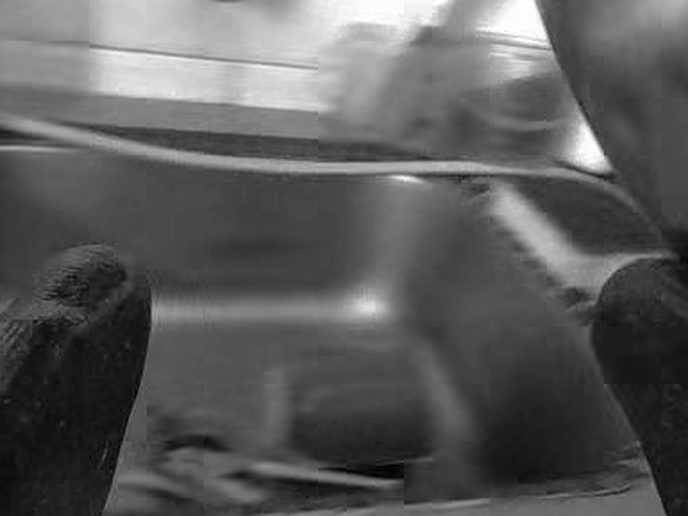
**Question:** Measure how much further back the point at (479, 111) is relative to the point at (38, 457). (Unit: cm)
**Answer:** 44.6

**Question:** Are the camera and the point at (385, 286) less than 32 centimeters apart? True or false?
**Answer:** false

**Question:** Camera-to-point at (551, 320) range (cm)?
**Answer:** 41.8

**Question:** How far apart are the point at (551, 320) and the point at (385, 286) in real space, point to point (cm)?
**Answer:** 18.8

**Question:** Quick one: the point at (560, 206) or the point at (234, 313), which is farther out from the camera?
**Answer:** point at (234, 313)

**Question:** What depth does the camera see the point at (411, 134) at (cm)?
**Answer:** 56.7

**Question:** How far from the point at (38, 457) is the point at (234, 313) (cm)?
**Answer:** 51.8

